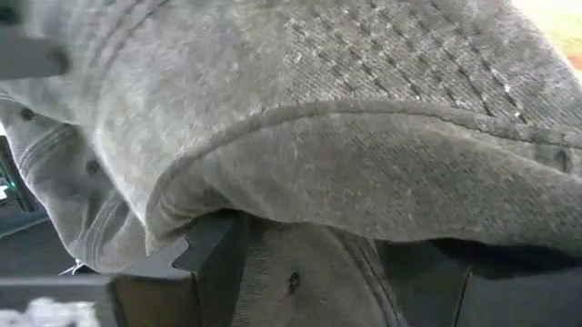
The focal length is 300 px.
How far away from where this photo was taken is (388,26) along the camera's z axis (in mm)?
69

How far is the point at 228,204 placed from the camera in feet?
0.274

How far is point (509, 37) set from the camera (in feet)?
0.212

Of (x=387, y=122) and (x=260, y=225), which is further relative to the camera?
(x=260, y=225)

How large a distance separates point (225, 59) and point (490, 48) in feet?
0.210

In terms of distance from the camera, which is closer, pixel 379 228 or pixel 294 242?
pixel 379 228

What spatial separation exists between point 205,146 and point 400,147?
48 mm

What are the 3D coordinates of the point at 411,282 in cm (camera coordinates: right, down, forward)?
(3.3, 3.2, 8.0)

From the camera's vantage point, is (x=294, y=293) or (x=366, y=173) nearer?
(x=366, y=173)

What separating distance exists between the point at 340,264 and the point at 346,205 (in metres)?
0.038

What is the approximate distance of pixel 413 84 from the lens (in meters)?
0.065

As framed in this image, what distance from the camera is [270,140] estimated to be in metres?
0.071

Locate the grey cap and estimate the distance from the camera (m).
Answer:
(272, 196), 0.075 m

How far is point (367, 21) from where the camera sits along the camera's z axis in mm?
70

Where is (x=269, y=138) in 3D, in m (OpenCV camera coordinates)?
(-0.005, -0.006, 0.071)

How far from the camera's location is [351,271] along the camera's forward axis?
98 mm

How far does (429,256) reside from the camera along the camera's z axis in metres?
0.071
